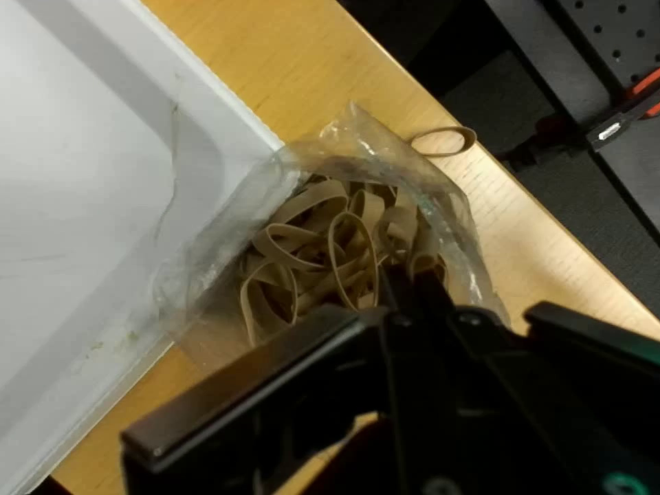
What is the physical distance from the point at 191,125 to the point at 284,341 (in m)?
0.183

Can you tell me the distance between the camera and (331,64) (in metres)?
0.426

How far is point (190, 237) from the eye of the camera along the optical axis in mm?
266

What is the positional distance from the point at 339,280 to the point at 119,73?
157 mm

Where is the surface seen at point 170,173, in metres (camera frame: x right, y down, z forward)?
(-0.084, -0.039, 0.265)

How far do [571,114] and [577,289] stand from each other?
155 mm

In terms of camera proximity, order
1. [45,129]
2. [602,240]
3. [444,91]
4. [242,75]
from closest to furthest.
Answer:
[45,129] < [242,75] < [444,91] < [602,240]

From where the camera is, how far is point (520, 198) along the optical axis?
44.8 cm

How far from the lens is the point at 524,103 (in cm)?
115.8

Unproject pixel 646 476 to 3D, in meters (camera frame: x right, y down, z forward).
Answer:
(0.043, 0.031, 0.069)

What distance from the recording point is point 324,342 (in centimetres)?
11.2

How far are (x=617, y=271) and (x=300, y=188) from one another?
130.9 centimetres

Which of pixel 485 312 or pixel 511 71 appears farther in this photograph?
pixel 511 71

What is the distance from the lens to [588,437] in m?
0.078

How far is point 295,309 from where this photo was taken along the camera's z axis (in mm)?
275

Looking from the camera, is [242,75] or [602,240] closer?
[242,75]

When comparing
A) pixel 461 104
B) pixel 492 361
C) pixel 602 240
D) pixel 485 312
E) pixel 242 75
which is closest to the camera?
pixel 492 361

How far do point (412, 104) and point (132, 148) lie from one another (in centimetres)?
25.3

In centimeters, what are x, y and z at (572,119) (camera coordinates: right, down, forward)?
(21.2, -11.2, 44.4)

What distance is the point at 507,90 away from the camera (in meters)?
1.153

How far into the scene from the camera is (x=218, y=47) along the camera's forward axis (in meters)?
0.417

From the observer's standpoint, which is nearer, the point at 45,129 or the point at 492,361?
the point at 492,361

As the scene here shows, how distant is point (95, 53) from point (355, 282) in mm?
180
